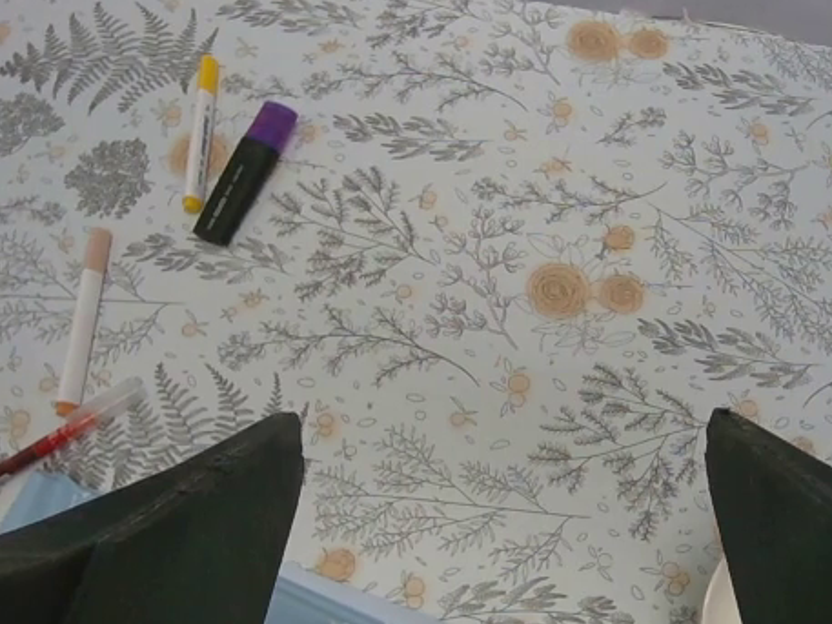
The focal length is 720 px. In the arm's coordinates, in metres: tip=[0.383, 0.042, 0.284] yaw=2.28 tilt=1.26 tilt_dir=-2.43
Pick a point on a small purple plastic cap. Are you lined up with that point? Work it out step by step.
Small purple plastic cap: pixel (273, 124)
Going straight down, the gripper lands at: (504, 554)
Gap right in the image ~ -0.157 m
Gap up in the image ~ 0.272 m
Image right, in the arm's axes = (cos(yaw), sin(yaw)) = (cos(2.28), sin(2.28)) = (-0.651, 0.759)
Image up, in the arm's axes = (-sin(yaw), cos(yaw)) = (-0.759, -0.651)
Move = gap right * image right + gap up * image up = -0.157 * (-0.651, 0.759) + 0.272 * (-0.759, -0.651) = (-0.104, -0.296) m
New position = tip + move = (0.383, 0.042) + (-0.104, -0.296) = (0.279, -0.254) m
Distance to move = sqrt((-0.104)**2 + (-0.296)**2) = 0.314 m
Lined up (within 0.02 m)? 0.314 >= 0.02, so no
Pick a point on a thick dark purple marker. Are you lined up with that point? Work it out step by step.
Thick dark purple marker: pixel (257, 155)
Going straight down, the gripper lands at: (504, 554)
Gap right in the image ~ -0.165 m
Gap up in the image ~ 0.247 m
Image right, in the arm's axes = (cos(yaw), sin(yaw)) = (cos(2.28), sin(2.28)) = (-0.651, 0.759)
Image up, in the arm's axes = (-sin(yaw), cos(yaw)) = (-0.759, -0.651)
Move = gap right * image right + gap up * image up = -0.165 * (-0.651, 0.759) + 0.247 * (-0.759, -0.651) = (-0.080, -0.286) m
New position = tip + move = (0.383, 0.042) + (-0.080, -0.286) = (0.303, -0.244) m
Distance to move = sqrt((-0.080)**2 + (-0.286)**2) = 0.297 m
Lined up (within 0.02 m)? 0.297 >= 0.02, so no
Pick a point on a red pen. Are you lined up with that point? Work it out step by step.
Red pen: pixel (128, 393)
Going straight down, the gripper lands at: (504, 554)
Gap right in the image ~ -0.224 m
Gap up in the image ~ 0.088 m
Image right, in the arm's axes = (cos(yaw), sin(yaw)) = (cos(2.28), sin(2.28)) = (-0.651, 0.759)
Image up, in the arm's axes = (-sin(yaw), cos(yaw)) = (-0.759, -0.651)
Move = gap right * image right + gap up * image up = -0.224 * (-0.651, 0.759) + 0.088 * (-0.759, -0.651) = (0.079, -0.227) m
New position = tip + move = (0.383, 0.042) + (0.079, -0.227) = (0.462, -0.185) m
Distance to move = sqrt(0.079**2 + (-0.227)**2) = 0.240 m
Lined up (within 0.02 m)? 0.240 >= 0.02, so no
